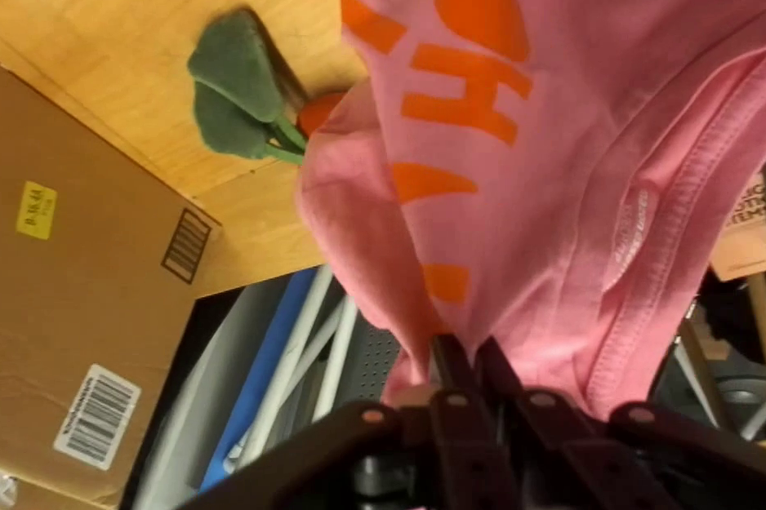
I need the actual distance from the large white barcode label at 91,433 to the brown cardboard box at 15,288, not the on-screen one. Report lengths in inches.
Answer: 5.2
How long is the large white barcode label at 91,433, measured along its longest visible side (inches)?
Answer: 3.0
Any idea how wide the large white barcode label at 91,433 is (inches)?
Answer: 1.9
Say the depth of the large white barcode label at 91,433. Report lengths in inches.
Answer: 19.6
